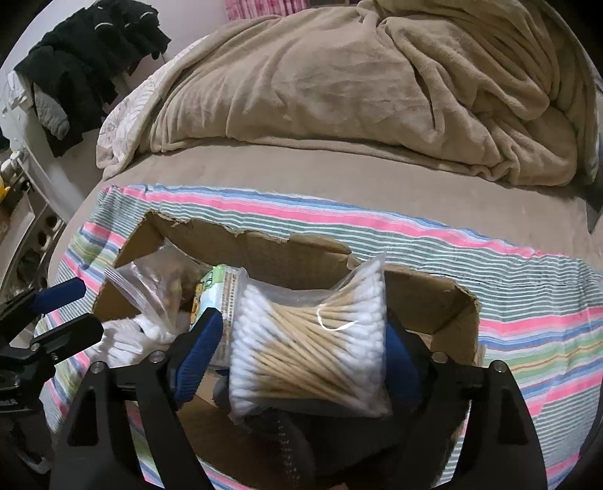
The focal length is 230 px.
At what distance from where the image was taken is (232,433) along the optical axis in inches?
4.44

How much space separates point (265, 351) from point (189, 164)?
15.71 inches

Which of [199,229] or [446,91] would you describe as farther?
[446,91]

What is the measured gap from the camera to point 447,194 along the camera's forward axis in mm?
252

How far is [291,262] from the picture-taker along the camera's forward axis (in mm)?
135

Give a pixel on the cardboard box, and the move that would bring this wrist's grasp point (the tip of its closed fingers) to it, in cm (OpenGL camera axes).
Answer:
[452,313], offset (8.7, -0.2, 2.2)

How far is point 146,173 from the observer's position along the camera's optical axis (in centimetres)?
40.6

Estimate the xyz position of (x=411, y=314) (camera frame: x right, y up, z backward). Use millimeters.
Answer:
(69, -41, -125)

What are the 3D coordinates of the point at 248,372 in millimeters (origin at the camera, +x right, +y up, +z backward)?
(-23, -56, -92)

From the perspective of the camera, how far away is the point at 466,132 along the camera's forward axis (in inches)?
8.62

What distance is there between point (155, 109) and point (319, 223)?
0.49 metres

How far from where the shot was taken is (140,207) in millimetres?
291

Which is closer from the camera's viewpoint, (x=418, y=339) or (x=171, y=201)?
(x=418, y=339)

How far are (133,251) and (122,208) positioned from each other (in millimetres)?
194

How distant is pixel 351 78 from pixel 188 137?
0.34 m

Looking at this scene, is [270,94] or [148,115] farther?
[148,115]

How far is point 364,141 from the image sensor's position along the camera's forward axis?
307 mm

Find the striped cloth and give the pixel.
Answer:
[528,302]

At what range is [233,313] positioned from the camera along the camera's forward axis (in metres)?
0.12
